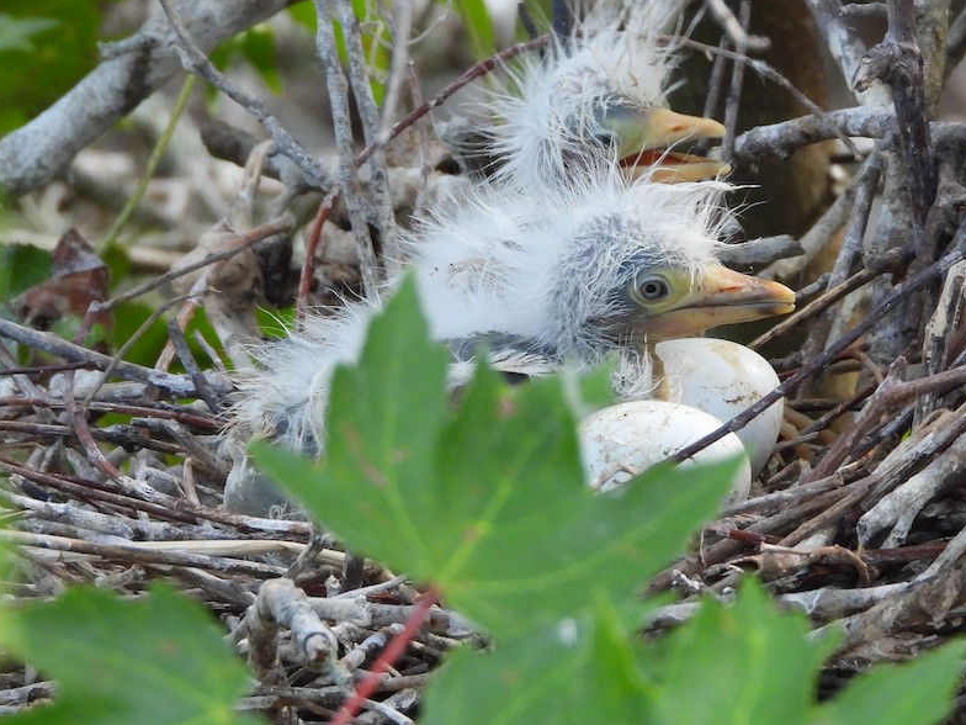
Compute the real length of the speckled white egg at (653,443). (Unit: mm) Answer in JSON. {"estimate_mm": 44}
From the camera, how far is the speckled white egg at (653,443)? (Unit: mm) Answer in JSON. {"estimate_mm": 583}
